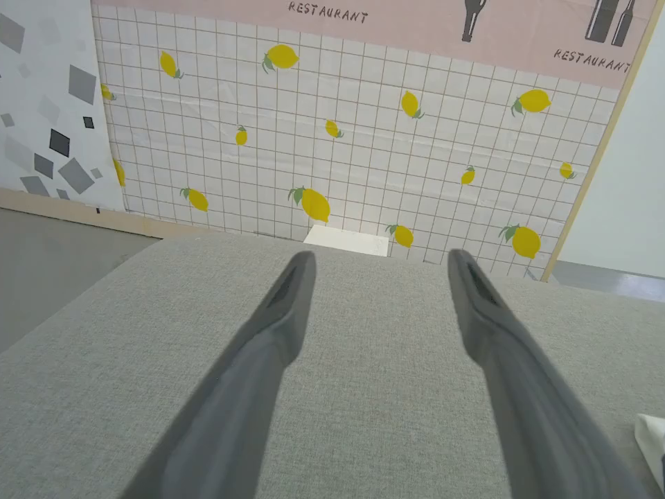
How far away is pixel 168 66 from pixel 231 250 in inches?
26.87

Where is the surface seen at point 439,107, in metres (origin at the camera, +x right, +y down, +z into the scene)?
(0.258, -0.344, 0.790)

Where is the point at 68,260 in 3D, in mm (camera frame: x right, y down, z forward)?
(-754, 32, 1035)

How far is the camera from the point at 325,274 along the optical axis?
15.85 inches

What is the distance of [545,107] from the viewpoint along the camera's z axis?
2.427 ft

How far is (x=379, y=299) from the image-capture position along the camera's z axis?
1.191 feet

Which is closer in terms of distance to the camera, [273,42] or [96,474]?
[96,474]

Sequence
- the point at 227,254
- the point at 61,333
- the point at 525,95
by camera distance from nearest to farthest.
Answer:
the point at 61,333, the point at 227,254, the point at 525,95

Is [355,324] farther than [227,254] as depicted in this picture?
No

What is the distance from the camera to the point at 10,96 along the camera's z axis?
0.99 meters

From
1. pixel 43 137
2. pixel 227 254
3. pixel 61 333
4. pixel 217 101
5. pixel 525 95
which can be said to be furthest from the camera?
pixel 43 137

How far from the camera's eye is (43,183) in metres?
1.12

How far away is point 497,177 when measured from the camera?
837 mm

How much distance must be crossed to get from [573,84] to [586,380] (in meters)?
0.74

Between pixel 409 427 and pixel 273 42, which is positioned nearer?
pixel 409 427

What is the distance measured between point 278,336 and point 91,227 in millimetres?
1352

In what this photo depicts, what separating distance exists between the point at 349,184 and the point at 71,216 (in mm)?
931

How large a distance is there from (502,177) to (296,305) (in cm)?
88.6

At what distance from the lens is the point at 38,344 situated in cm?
28.9

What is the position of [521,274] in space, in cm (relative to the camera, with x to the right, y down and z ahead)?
(55.2, 7.2, 94.6)

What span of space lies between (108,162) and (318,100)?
659 millimetres

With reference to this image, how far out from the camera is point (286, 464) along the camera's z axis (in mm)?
214

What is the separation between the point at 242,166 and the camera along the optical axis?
37.89 inches
